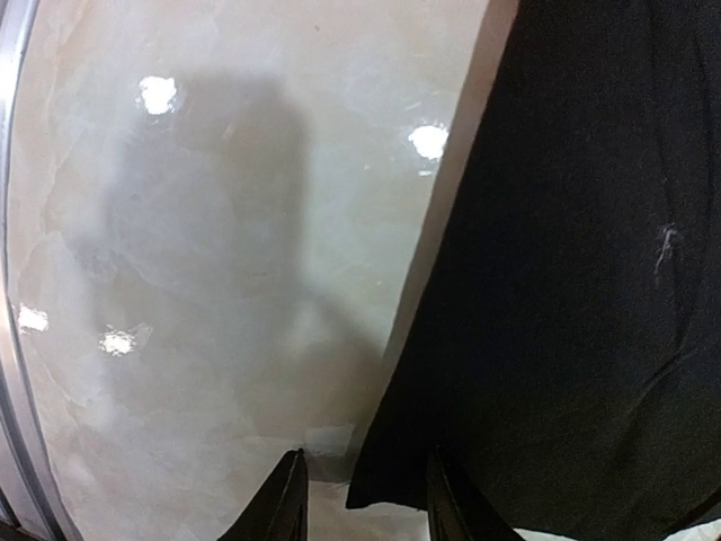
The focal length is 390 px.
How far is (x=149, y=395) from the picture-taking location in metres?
0.085

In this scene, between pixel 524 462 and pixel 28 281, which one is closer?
pixel 28 281

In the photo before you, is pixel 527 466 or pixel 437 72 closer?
pixel 437 72

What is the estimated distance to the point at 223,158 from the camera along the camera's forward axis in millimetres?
72

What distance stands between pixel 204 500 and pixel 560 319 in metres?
0.113

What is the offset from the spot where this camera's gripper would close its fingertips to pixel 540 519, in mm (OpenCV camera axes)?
(60, 33, 9)

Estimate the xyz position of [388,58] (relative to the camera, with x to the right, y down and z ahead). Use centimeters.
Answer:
(0.5, -4.2, 6.9)

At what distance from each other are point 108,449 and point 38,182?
7.7 cm

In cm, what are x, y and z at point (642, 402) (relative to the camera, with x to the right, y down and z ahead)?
(8.5, 4.1, 9.0)

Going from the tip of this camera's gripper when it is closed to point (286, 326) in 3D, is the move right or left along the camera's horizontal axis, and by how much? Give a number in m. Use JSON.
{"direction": "left", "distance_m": 0.018}

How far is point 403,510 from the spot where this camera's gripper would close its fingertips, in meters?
0.026

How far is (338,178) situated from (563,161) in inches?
1.91

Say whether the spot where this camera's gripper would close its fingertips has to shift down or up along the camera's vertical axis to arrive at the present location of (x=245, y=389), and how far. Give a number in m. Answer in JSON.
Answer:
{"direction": "up", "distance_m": 0.024}

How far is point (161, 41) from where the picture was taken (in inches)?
2.49

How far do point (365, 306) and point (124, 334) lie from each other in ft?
0.192

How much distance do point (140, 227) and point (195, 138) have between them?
0.023 m

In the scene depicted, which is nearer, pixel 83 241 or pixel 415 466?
pixel 83 241

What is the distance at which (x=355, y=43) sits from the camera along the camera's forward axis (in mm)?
68

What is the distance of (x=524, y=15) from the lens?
0.066 meters

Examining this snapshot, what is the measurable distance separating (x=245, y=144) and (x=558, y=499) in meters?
0.137

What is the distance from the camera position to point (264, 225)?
76mm

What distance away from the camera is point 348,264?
0.262ft

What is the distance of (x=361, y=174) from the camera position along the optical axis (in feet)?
0.246

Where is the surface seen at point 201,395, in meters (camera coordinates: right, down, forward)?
(-0.040, 0.031, 0.086)

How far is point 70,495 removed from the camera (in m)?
0.094
